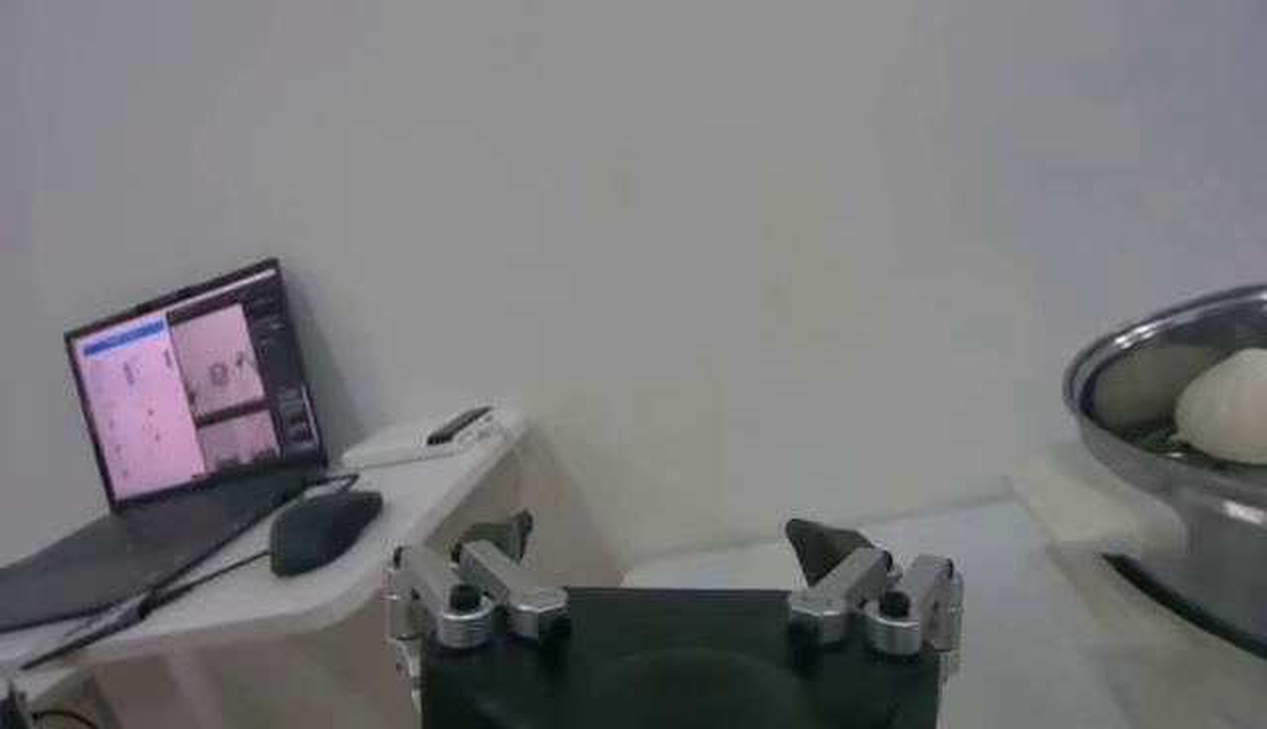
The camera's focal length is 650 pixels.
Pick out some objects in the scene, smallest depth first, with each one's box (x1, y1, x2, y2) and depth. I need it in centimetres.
- white bun: [1176, 349, 1267, 466]; 35.9 cm
- silver metal pot: [1063, 285, 1267, 646]; 38.8 cm
- black computer mouse: [269, 491, 382, 576]; 48.6 cm
- small black device: [426, 406, 491, 446]; 66.3 cm
- laptop: [0, 260, 327, 630]; 78.3 cm

